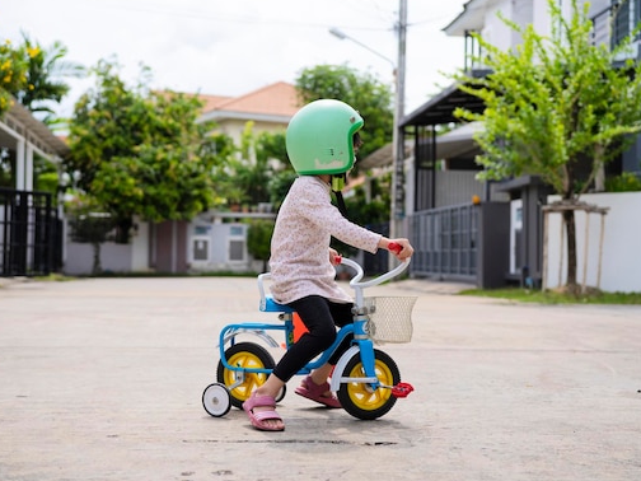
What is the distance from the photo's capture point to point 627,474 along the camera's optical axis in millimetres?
3884

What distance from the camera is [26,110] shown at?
2363 centimetres

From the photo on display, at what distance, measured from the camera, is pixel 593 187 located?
1933cm

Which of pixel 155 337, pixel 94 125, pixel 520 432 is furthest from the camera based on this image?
pixel 94 125

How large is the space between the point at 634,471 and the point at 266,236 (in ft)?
111

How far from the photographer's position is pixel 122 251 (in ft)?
122

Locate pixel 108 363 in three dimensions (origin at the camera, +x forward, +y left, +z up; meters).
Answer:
(7.48, 1.54, -0.89)

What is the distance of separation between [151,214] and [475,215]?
1533 cm

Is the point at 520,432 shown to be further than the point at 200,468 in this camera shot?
Yes

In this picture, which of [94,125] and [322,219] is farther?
[94,125]

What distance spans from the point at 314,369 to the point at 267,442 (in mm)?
718

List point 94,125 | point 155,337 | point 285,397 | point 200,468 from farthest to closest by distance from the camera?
1. point 94,125
2. point 155,337
3. point 285,397
4. point 200,468

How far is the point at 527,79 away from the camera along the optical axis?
17.1 m

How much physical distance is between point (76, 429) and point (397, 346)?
15.3ft

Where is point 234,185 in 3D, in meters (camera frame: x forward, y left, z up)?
(43.36, 3.61, 2.33)

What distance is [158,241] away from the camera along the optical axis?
3803 centimetres

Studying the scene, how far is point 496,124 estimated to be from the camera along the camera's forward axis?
55.3 ft

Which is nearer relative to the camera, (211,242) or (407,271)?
(407,271)

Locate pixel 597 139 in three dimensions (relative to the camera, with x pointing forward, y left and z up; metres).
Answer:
(16.46, -4.42, 1.62)

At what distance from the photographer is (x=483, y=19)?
30.4 metres

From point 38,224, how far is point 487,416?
23.5m

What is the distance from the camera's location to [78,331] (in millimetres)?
10222

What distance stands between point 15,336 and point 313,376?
5.10 m
